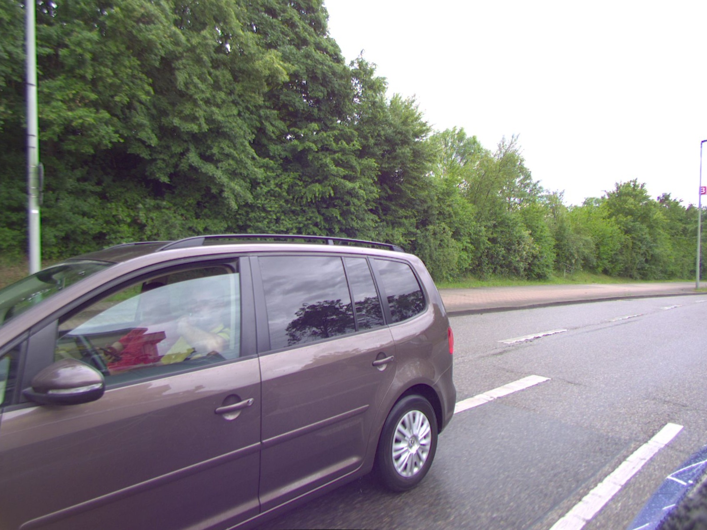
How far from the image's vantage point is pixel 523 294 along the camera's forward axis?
18714 mm

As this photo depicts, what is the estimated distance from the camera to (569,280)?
29.9 meters

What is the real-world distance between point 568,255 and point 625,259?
864 cm

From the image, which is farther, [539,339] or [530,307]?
[530,307]

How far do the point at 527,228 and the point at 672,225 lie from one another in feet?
106

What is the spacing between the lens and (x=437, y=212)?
2414 centimetres

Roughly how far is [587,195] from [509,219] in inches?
1312

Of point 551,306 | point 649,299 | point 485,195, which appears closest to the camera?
point 551,306

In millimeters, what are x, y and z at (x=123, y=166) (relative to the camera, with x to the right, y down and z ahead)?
(-10665, -4391, 19679)

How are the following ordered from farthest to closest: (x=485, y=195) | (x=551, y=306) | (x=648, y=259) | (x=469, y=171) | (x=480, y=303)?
(x=648, y=259), (x=485, y=195), (x=469, y=171), (x=551, y=306), (x=480, y=303)

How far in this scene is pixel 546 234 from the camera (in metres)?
31.4

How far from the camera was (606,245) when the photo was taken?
3939 centimetres

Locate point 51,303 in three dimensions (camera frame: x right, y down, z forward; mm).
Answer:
(-1968, 244, 2754)

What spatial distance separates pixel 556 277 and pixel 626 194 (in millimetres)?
18109

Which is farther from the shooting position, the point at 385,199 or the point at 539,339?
the point at 385,199

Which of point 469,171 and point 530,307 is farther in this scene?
point 469,171

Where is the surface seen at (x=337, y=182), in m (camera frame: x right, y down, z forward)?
(-0.65, -3.13, 17.22)

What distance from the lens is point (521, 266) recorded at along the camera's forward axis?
28323 millimetres

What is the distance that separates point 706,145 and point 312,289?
38.9 meters

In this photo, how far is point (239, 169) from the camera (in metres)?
14.9

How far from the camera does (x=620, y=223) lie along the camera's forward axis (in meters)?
41.0

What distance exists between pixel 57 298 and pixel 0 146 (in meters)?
12.5

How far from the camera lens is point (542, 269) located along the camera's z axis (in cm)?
3026
